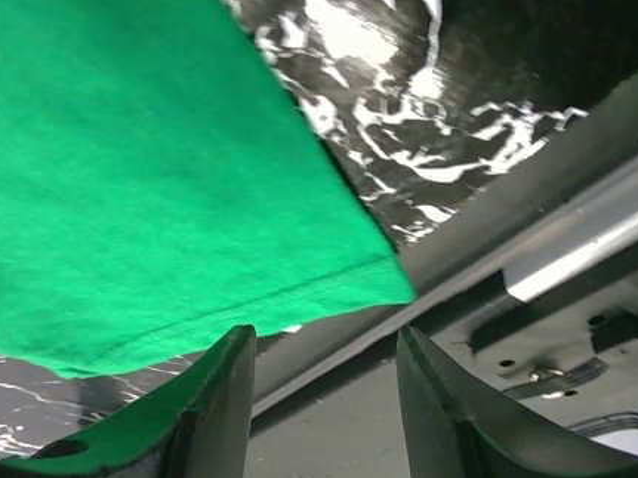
pixel (x=237, y=258) camera depth:
199 mm
3D dist pixel (x=351, y=412) to pixel (x=147, y=194):
161 mm
direct distance pixel (x=172, y=289)–pixel (x=175, y=70):
94 mm
depth diff pixel (x=351, y=412) - pixel (x=175, y=70):
140 mm
pixel (x=172, y=289) or pixel (x=548, y=62) in front:
pixel (x=548, y=62)
pixel (x=73, y=258) camera distance:
203 mm
